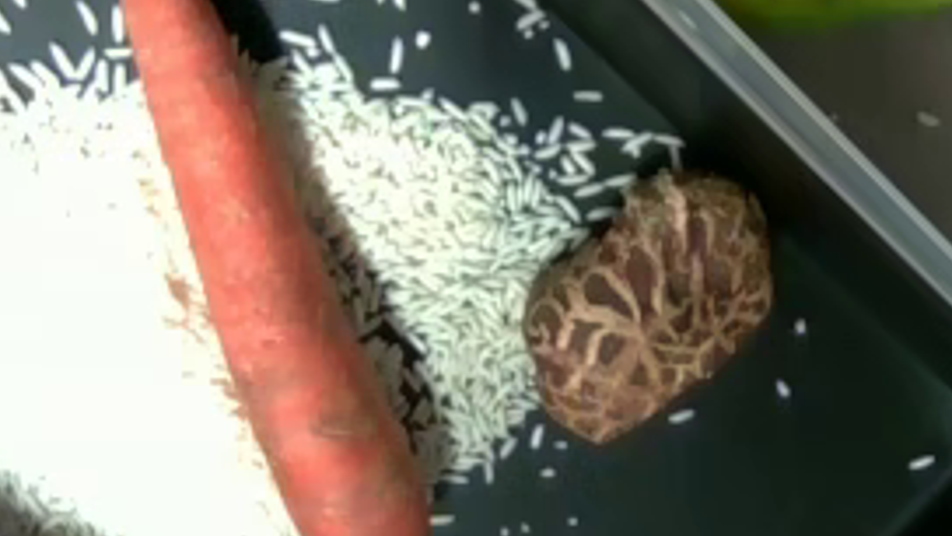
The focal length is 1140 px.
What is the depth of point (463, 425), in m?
0.264
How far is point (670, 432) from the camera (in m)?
0.275
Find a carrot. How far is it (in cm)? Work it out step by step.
Pixel: (309, 394)
Edges: (205, 286), (314, 239)
Span in pixels = sqrt((314 - 205)^2 + (286 - 239)^2) = 119 px
Actual span ≈ 2.3 cm
Depth = focal length * actual span / span in pixels = 1140 * 2.3 / 119 = 22.0 cm
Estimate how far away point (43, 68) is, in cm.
22.2
